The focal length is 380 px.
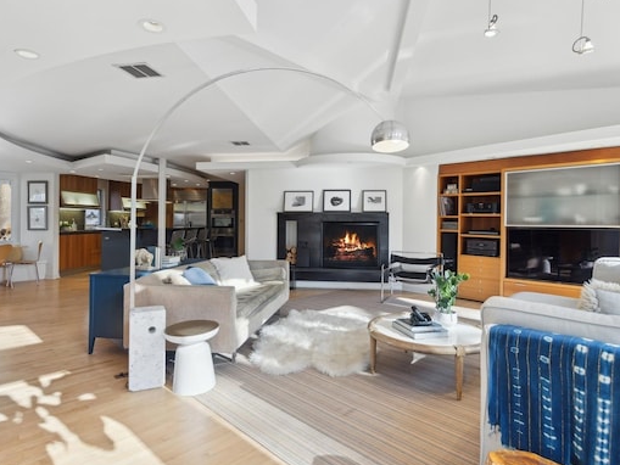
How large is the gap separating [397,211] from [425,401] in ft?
14.7

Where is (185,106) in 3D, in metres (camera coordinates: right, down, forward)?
(-1.38, -1.40, 4.20)

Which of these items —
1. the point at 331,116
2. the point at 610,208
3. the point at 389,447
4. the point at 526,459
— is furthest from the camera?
the point at 331,116

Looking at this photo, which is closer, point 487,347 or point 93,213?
point 487,347

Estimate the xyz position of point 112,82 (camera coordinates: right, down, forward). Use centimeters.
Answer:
(-183, -140, 350)

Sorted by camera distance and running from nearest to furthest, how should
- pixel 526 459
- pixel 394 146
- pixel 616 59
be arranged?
pixel 526 459
pixel 394 146
pixel 616 59

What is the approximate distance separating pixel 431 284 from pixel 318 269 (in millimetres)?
2024

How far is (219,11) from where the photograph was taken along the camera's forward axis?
6.22 feet

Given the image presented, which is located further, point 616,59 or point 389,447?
point 616,59

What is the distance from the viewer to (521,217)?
5.74 metres

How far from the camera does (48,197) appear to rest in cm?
804

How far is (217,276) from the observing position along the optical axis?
15.2 ft

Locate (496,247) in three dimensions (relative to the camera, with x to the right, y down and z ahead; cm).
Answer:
(291, 23, 598)

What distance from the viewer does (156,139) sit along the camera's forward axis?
580 cm

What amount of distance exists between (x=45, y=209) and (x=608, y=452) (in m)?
9.50

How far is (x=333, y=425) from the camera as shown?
2.43 m

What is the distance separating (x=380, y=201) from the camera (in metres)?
6.94

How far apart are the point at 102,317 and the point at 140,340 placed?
3.07ft

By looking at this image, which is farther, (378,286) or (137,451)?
(378,286)

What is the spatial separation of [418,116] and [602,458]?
5.81 meters

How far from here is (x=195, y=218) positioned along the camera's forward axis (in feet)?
37.5

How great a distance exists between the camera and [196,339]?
2.84 meters

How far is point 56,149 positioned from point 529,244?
7.90 metres
